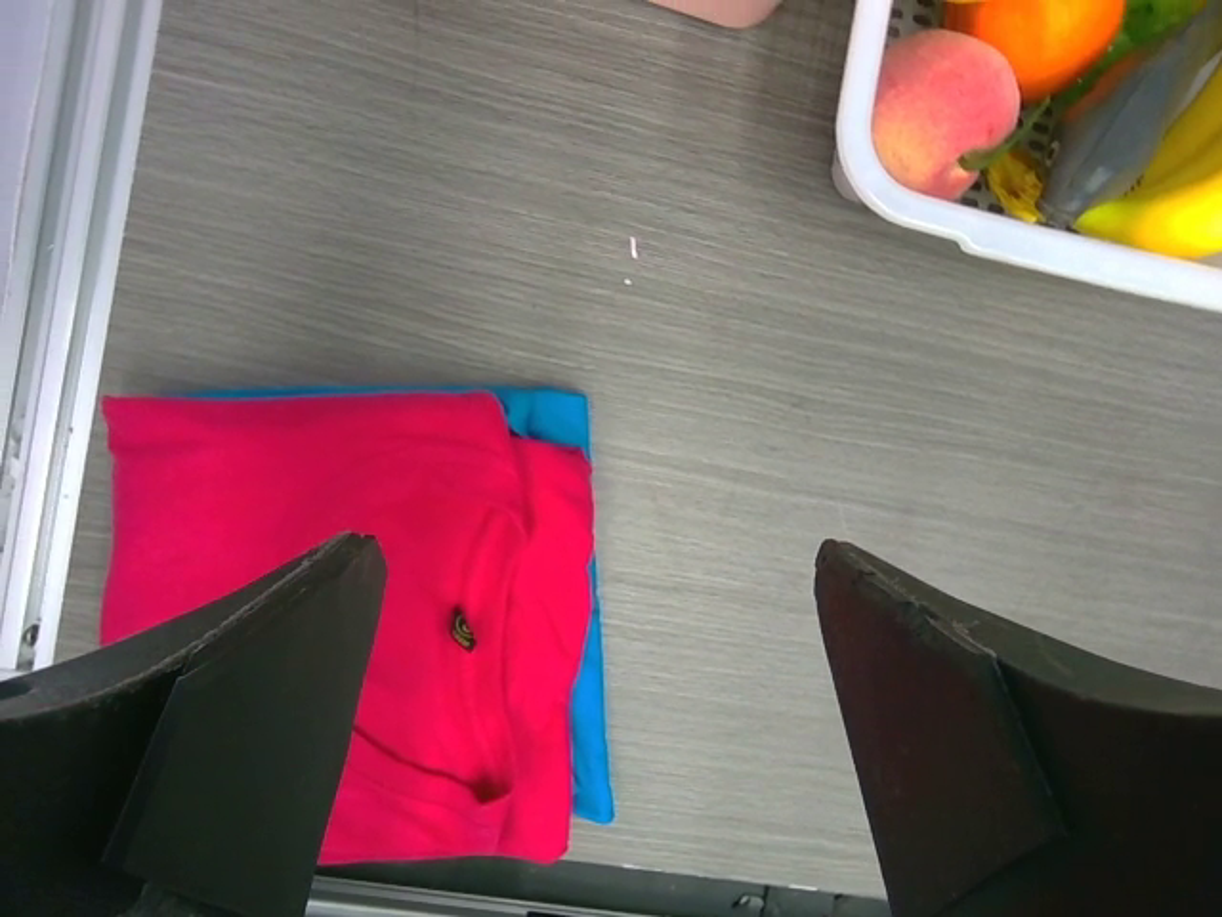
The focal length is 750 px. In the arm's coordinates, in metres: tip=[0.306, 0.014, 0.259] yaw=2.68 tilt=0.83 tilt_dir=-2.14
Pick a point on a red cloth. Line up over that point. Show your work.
Red cloth: pixel (478, 514)
Going straight down, the gripper lands at: (547, 478)
Gap right in the image ≈ -0.032 m
Gap up in the image ≈ -0.016 m
Image right, in the arm's axes = (cos(yaw), sin(yaw)) = (cos(2.68), sin(2.68)) = (-0.895, 0.445)
Image up, in the arm's axes = (-sin(yaw), cos(yaw)) = (-0.445, -0.895)
Move = gap right * image right + gap up * image up = -0.032 * (-0.895, 0.445) + (-0.016) * (-0.445, -0.895) = (0.036, 0.000) m
Goal = tip + move = (0.306, 0.014) + (0.036, 0.000) = (0.342, 0.014) m
Length of the move = sqrt(0.036^2 + 0.000^2) = 0.036 m
Lined up before moving (within 0.02 m)? 0.036 >= 0.02, so no
